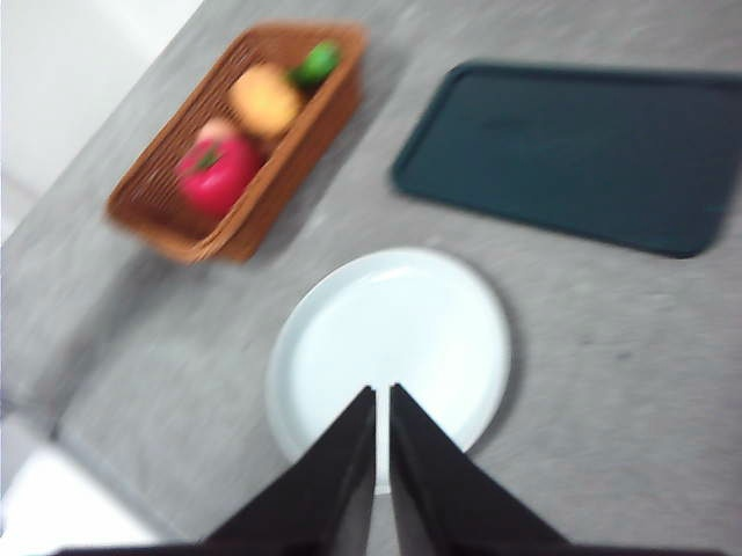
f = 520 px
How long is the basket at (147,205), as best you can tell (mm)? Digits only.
282
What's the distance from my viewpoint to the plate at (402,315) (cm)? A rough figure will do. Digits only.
41
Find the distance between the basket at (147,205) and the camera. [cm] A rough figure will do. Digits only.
57
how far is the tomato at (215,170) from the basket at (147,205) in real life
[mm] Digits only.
137
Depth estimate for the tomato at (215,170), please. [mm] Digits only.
481
